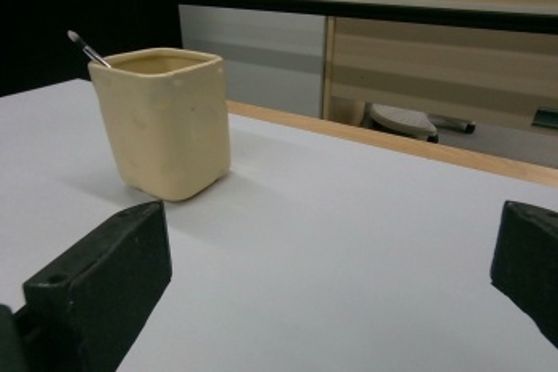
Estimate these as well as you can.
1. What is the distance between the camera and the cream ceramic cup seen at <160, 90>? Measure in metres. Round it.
0.24 metres.
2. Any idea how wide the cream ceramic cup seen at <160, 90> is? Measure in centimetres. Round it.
10 centimetres.
